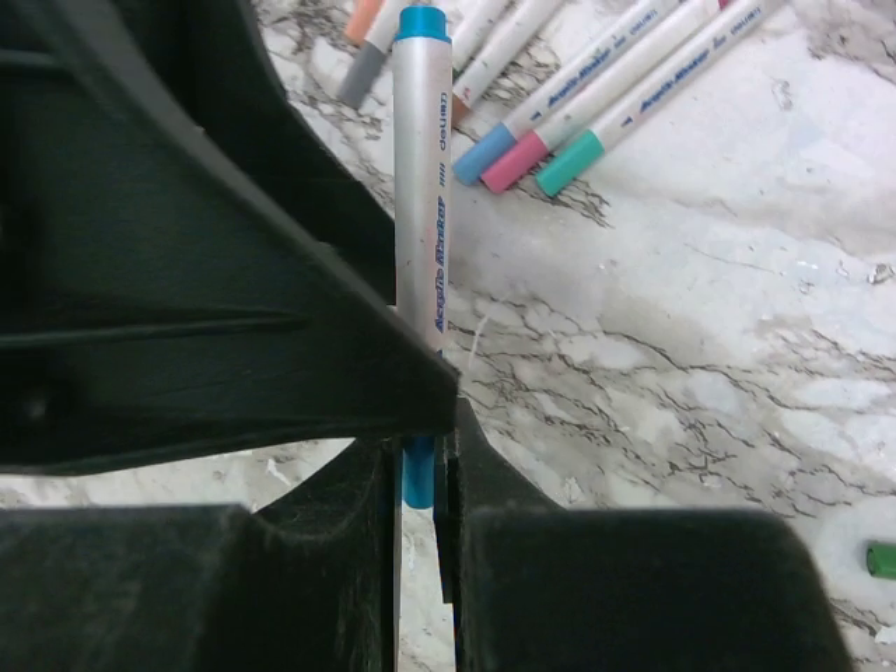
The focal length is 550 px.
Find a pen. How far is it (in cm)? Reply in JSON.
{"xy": [735, 24], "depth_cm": 21.4}
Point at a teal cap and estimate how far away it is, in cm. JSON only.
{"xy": [585, 150], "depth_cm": 23.4}
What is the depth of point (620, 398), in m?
0.23
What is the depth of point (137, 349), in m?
0.10
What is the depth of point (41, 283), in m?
0.09
